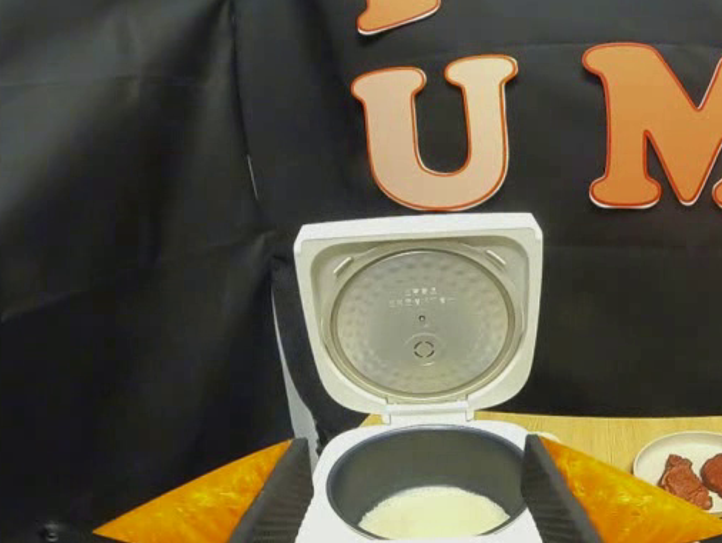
Input: I'm curious how wide the lid seen at (421, 280) is.
a. 16 cm
b. 11 cm
c. 23 cm
Output: c. 23 cm
Input: Which object has the greater depth, the lid seen at (421, 280) or the plate?
a. the lid
b. the plate
Output: b. the plate
